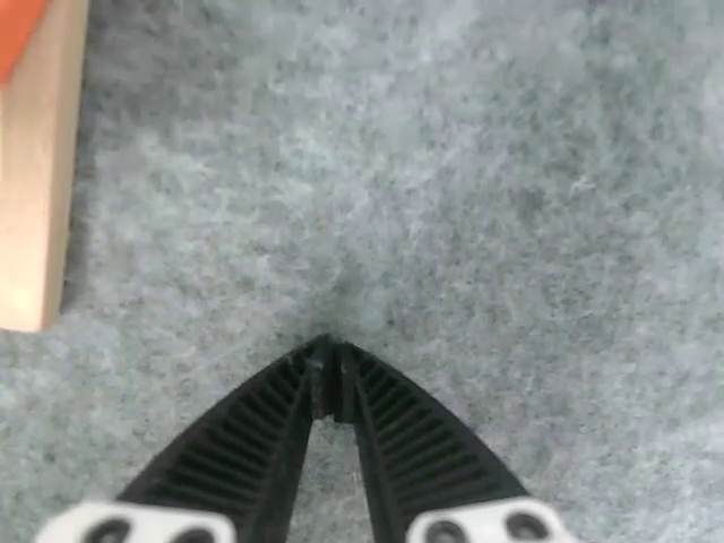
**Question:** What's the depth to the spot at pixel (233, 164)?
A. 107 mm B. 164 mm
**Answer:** A

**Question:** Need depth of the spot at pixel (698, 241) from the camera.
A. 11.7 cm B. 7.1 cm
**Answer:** A

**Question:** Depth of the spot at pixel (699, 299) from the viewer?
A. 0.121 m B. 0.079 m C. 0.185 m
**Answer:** A

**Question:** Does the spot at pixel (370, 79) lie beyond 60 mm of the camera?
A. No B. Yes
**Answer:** B

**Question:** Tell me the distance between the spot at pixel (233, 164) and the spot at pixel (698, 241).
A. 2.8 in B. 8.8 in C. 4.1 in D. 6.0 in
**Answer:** C

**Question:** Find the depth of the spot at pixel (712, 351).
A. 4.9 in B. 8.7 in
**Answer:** A

